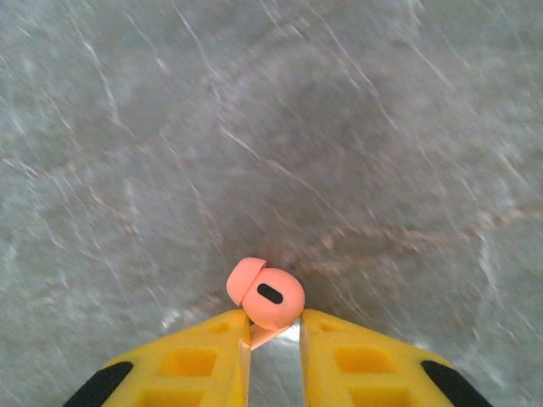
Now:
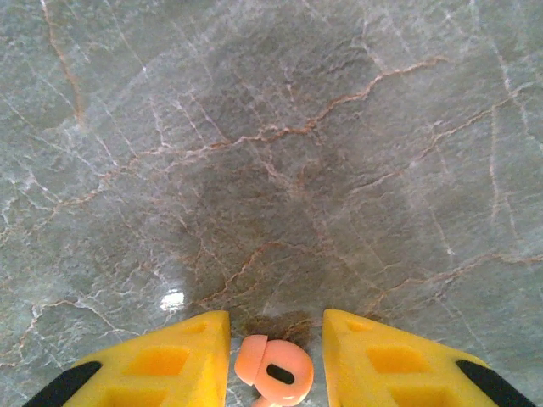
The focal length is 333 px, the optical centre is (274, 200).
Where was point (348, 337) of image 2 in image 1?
on the gripper
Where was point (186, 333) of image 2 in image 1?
on the gripper
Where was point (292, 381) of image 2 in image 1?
moved
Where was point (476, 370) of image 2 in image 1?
on the gripper
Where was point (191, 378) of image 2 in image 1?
on the gripper
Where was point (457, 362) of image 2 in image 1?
on the gripper
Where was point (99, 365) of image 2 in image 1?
on the gripper
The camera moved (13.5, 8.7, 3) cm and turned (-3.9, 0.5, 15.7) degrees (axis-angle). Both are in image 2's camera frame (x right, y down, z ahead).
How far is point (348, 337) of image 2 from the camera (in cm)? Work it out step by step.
In image 1: it moves with the camera, so can't triangulate
Estimated depth ~ 7.3 cm
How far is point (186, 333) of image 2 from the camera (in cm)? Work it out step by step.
In image 1: it moves with the camera, so can't triangulate
Estimated depth ~ 7.6 cm
